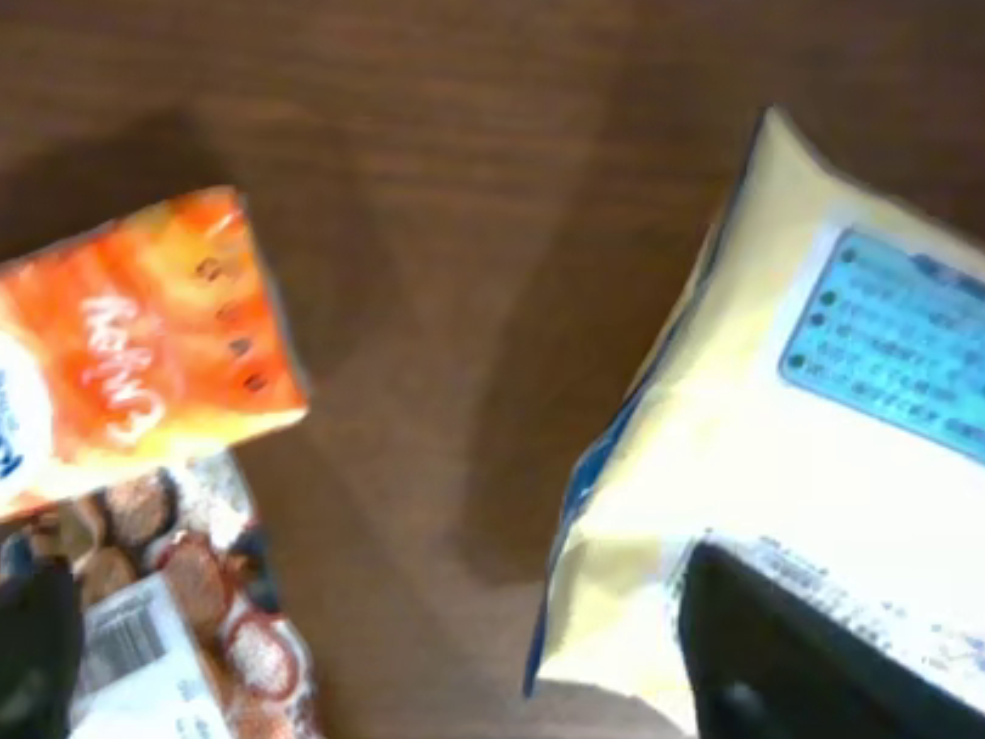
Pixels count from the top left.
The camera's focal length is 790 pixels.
The straight-line distance between the gripper tips and the small orange packet at pixel (105, 348) is 9 centimetres.
